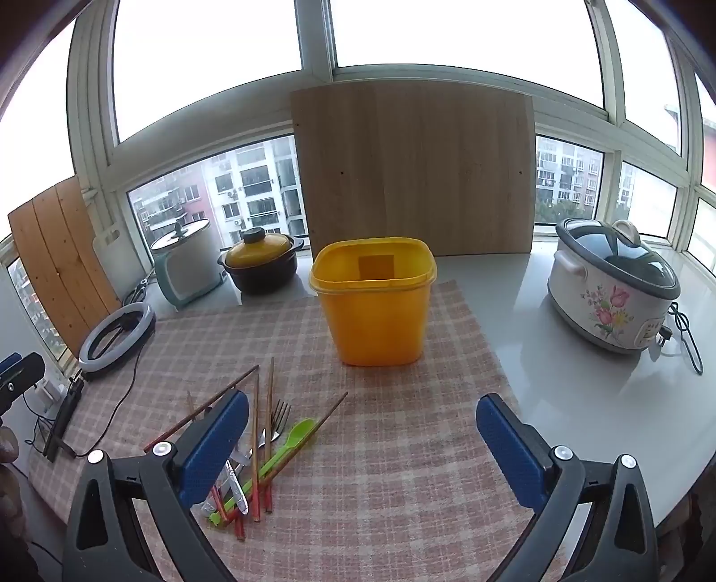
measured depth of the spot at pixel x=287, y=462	269 millimetres.
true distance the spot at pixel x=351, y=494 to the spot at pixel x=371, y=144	588 millimetres.
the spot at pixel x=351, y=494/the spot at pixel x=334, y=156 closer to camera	The spot at pixel x=351, y=494.
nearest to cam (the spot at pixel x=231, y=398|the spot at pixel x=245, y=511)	The spot at pixel x=231, y=398.
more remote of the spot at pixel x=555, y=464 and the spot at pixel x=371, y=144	The spot at pixel x=371, y=144.
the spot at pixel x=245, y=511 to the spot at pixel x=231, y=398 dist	213 millimetres.
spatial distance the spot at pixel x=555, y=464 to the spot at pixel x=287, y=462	283 millimetres.
